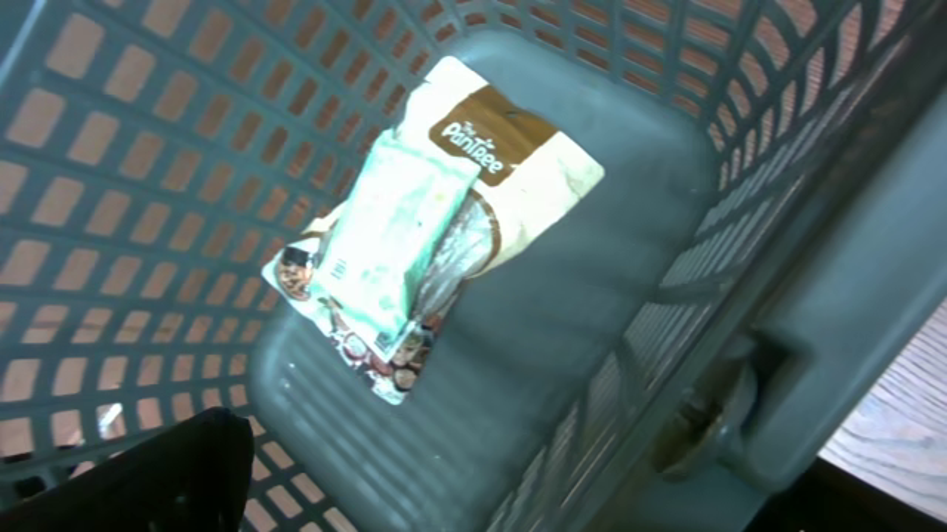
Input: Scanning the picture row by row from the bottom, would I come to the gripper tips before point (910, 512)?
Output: No.
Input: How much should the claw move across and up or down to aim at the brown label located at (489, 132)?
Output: Roughly 0.9 cm right and 1.1 cm up.
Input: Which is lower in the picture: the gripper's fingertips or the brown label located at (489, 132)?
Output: The gripper's fingertips are lower in the picture.
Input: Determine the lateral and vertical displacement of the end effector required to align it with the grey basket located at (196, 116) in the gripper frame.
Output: Slide 14.5 cm left and 3.4 cm up.
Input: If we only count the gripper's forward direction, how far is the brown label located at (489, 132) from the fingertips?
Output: Estimated 26.4 cm.
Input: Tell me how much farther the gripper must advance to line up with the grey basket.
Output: 18.7 cm.
